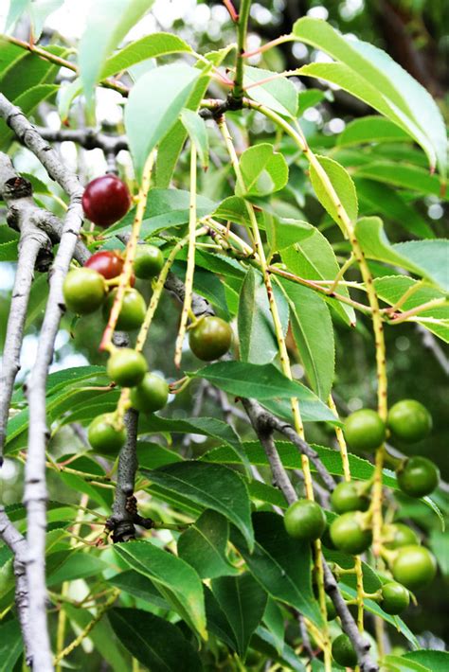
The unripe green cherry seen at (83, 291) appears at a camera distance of 0.227 m.
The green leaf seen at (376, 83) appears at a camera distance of 0.238 m.
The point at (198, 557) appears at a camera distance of 0.265 m.
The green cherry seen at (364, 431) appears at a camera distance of 0.223 m.
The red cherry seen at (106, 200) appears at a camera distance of 0.252 m.
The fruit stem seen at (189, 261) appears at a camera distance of 0.249 m.
